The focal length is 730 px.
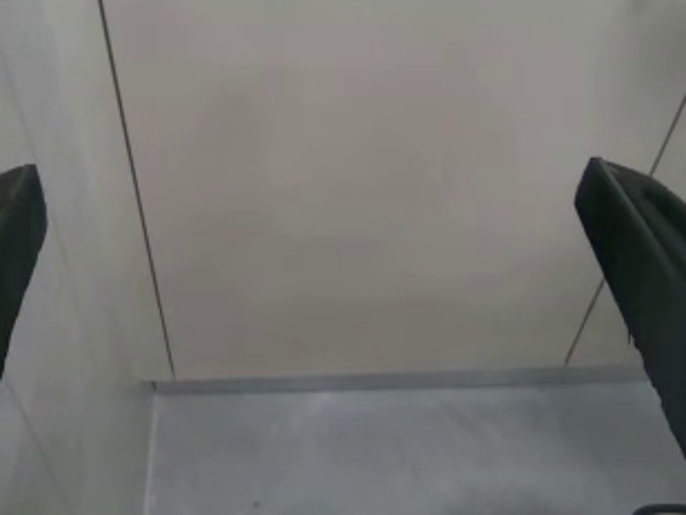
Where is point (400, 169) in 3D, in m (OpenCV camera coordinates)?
(0.042, -0.066, 0.551)

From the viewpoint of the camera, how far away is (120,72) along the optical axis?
468mm

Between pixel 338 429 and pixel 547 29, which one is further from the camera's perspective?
pixel 338 429

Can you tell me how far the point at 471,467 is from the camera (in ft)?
2.703

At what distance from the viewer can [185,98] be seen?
0.488 m

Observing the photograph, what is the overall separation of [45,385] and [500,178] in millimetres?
354

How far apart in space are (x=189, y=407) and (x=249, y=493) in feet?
0.409

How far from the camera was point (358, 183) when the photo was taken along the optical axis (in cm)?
55.9

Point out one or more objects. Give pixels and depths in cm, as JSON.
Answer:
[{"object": "grey floor", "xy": [445, 476], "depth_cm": 81.5}]

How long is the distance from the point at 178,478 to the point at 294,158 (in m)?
0.420

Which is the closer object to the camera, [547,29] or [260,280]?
[547,29]

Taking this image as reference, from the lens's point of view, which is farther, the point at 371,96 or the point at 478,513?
the point at 478,513

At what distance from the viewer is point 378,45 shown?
469 millimetres

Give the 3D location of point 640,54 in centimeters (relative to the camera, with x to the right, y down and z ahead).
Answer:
(19.0, -13.1, 48.3)

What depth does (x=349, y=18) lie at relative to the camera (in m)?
0.451

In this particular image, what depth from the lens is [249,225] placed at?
584 mm

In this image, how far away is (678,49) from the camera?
18.93 inches
